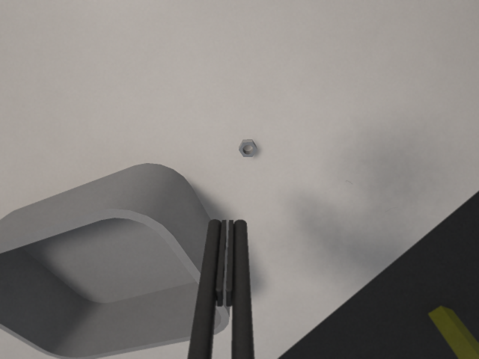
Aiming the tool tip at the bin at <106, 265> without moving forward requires 14.6 centimetres to the left and 14.5 centimetres down.
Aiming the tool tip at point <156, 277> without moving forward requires 9.2 centimetres to the left and 16.4 centimetres down.
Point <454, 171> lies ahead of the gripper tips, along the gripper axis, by 9.3 centimetres.
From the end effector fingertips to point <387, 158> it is 16.2 centimetres.
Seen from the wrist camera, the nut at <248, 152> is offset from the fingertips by 1.4 centimetres to the right.
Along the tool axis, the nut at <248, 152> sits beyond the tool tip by 9.3 centimetres.
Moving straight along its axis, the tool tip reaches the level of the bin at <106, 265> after 9.7 centimetres.
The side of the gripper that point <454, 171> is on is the right.
